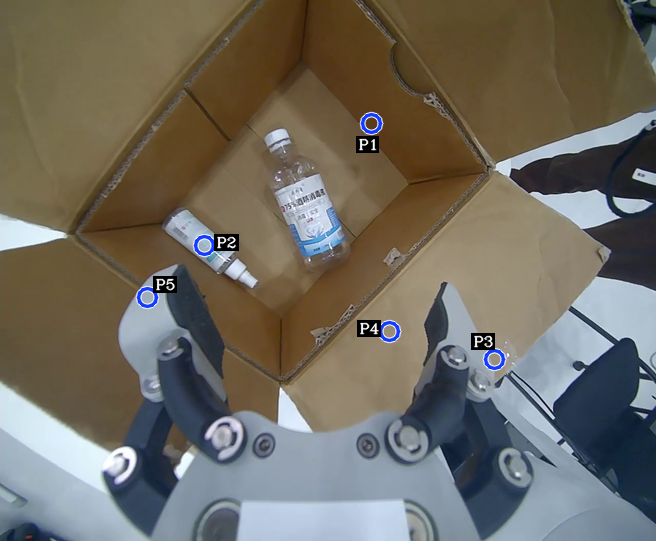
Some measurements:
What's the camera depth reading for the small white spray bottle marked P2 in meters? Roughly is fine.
approximately 0.32 m

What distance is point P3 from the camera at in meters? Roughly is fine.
approximately 0.20 m

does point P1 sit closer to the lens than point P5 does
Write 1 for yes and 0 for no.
0

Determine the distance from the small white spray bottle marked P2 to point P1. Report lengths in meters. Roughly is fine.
approximately 0.27 m

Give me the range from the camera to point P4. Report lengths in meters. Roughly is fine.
approximately 0.23 m

